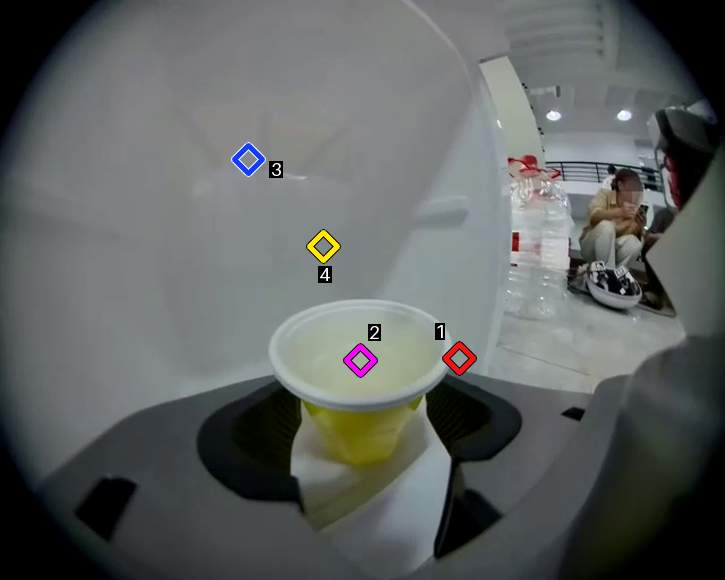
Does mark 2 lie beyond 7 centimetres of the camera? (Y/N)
Y
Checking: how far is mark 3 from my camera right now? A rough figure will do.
~12 centimetres
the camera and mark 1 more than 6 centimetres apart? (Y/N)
Y
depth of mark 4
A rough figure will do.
~18 centimetres
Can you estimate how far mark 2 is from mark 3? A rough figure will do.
~20 centimetres
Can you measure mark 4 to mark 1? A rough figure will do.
~17 centimetres
